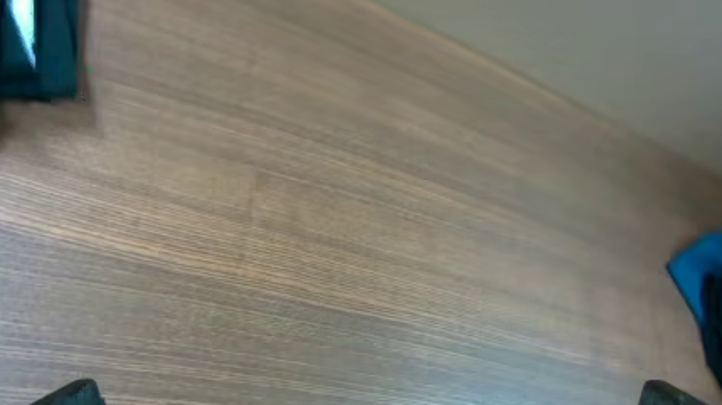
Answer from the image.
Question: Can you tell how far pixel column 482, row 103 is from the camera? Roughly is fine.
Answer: about 64 centimetres

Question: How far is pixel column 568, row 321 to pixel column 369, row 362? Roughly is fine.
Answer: about 24 centimetres

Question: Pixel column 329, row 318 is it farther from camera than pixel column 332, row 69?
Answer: no

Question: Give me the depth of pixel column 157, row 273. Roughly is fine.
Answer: about 36 centimetres

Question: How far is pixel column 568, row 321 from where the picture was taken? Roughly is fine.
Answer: about 54 centimetres

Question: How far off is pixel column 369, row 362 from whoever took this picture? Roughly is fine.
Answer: about 41 centimetres

